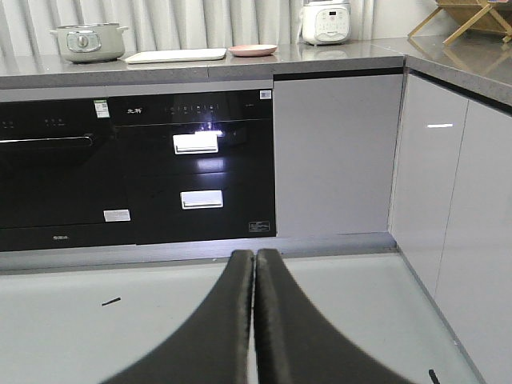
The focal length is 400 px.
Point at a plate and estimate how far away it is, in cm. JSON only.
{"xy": [258, 50], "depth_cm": 150.6}
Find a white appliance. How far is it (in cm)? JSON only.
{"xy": [326, 19], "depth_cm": 171.5}
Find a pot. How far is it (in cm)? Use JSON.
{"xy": [86, 43], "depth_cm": 151.0}
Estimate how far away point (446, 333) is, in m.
1.278
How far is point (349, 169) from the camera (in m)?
1.555
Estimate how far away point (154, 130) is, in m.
1.476
